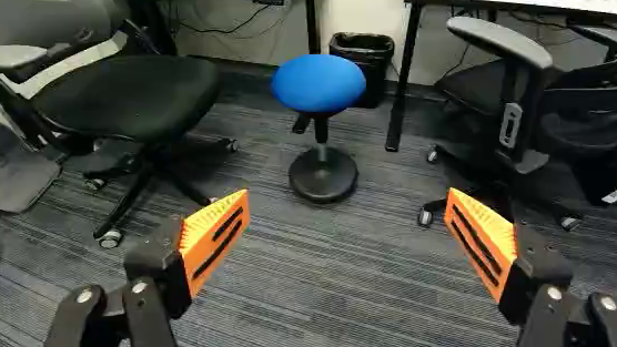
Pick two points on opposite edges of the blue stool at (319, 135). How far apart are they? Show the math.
Actual span ≈ 60.0 cm
Opposite edges: (319, 54), (319, 202)
Span in the image = 202 - 54 = 148 px
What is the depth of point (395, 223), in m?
1.107
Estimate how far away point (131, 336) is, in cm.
8.8
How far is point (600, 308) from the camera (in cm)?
9.4
